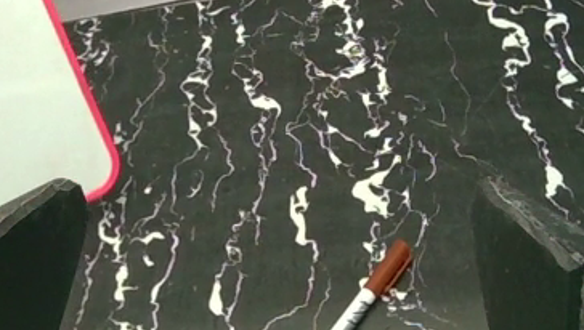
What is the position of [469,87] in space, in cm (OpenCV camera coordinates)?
(14.3, -6.3, 55.6)

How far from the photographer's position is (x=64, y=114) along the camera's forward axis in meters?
0.506

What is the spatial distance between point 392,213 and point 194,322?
0.151m

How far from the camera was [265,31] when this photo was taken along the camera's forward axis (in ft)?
2.162

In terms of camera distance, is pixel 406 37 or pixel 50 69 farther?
pixel 406 37

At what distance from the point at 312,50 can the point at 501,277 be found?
0.512m

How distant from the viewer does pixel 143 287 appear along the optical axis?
48.1cm

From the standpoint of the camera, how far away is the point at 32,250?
125mm

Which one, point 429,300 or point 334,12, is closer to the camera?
point 429,300

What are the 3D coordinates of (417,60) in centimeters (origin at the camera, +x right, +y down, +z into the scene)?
(10.8, -9.0, 58.9)

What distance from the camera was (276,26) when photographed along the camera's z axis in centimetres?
66.2

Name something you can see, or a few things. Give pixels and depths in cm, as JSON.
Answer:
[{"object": "tabletop", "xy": [464, 90], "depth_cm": 55.5}]

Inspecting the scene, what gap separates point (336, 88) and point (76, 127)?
0.211 meters

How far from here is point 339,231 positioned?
1.583 feet

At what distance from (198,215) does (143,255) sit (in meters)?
0.048

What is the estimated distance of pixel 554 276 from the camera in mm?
103

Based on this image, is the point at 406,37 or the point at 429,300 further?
the point at 406,37

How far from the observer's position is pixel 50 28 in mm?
495
